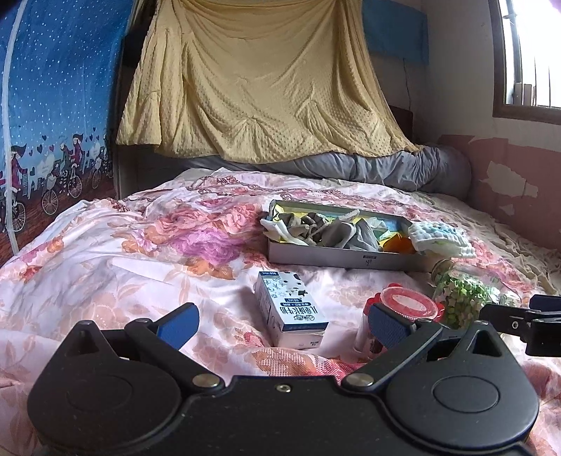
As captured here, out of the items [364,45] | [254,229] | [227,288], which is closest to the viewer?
[227,288]

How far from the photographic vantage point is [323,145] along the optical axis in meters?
1.18

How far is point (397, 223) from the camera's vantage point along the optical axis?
2.140ft

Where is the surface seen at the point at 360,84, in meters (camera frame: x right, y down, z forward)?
(0.453, -0.951, 1.315)

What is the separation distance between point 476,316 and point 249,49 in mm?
1824

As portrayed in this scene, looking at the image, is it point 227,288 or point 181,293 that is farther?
point 227,288

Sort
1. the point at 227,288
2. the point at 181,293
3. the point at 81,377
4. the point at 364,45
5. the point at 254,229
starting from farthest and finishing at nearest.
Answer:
the point at 364,45
the point at 254,229
the point at 227,288
the point at 181,293
the point at 81,377

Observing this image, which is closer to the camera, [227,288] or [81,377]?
[81,377]

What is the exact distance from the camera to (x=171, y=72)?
1.10m

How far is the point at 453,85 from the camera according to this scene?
1245mm

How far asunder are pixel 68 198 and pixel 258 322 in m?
1.09

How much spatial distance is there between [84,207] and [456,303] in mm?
671

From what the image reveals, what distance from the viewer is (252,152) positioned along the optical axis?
1184mm

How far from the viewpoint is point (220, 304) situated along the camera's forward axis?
0.29 metres

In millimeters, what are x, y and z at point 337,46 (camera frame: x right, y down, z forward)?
(366, -1345, 1398)

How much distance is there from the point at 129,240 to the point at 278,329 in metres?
0.24

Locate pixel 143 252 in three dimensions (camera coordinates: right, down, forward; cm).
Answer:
(-20.0, 1.3, 33.7)

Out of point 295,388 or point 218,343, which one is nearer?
point 295,388

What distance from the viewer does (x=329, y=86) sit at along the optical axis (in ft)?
4.57

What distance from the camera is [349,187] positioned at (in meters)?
0.97

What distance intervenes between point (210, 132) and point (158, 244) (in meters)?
0.97

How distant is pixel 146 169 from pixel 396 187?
1418 mm

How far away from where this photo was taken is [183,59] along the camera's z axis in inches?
45.38
